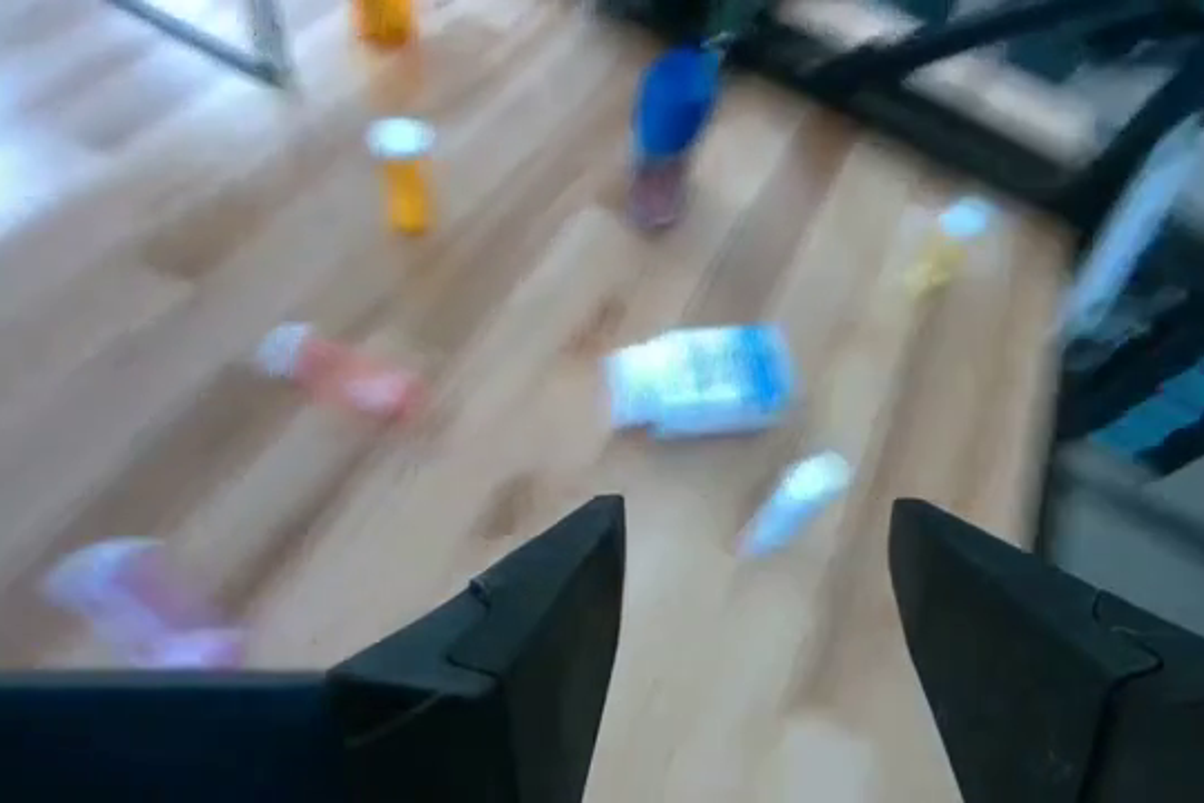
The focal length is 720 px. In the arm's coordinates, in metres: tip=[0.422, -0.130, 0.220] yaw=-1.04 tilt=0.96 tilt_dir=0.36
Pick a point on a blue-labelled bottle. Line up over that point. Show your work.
Blue-labelled bottle: at (701, 382)
Where the gripper would land: (599, 757)
Error right in the picture ≈ 0.032 m
Error up in the picture ≈ 0.165 m
Picture right, in the arm's axes = (cos(yaw), sin(yaw)) = (cos(-1.04), sin(-1.04)) = (0.506, -0.862)
Picture up, in the arm's axes = (-sin(yaw), cos(yaw)) = (0.862, 0.506)
Move = error right × picture right + error up × picture up = 0.032 × (0.506, -0.862) + 0.165 × (0.862, 0.506) = (0.158, 0.056) m
Goal = tip + move = (0.422, -0.130) + (0.158, 0.056) = (0.580, -0.074) m
Distance to move = √(0.158² + 0.056²) = 0.168 m
Lined up before the move (within 0.02 m)? 0.168 ≥ 0.02, so no
